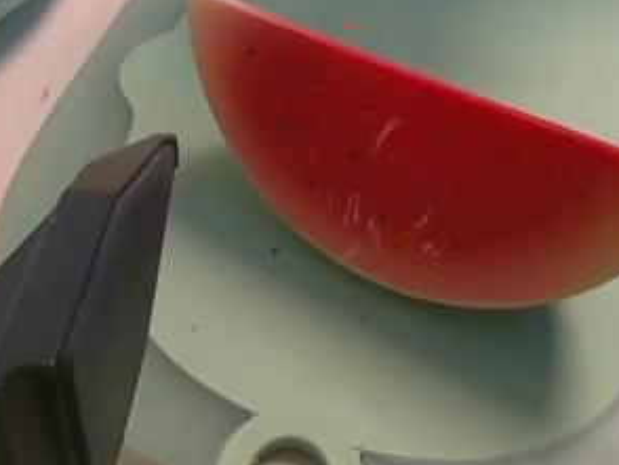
the surface at (129, 47) / the surface at (201, 5) distance	3.5 inches
nearest pick (the surface at (314, 373), the surface at (129, 47))	The surface at (314, 373)
distance to the surface at (495, 238) minus distance to the surface at (95, 182)	2.6 inches
the surface at (592, 264) observed depth	6.5 inches
the surface at (11, 41) or the surface at (201, 5) in front	The surface at (201, 5)
